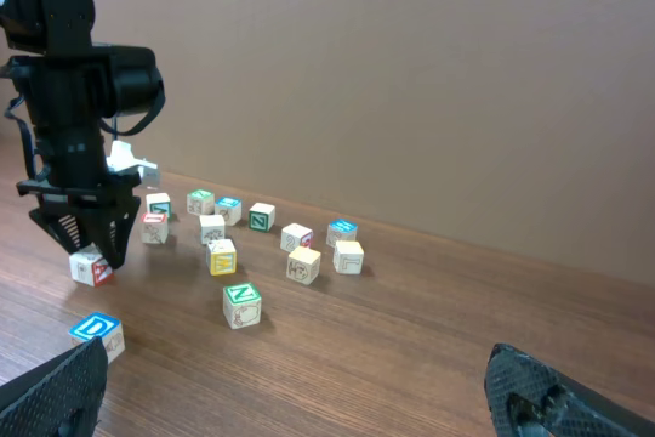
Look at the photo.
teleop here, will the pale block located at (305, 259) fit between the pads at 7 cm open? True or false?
True.
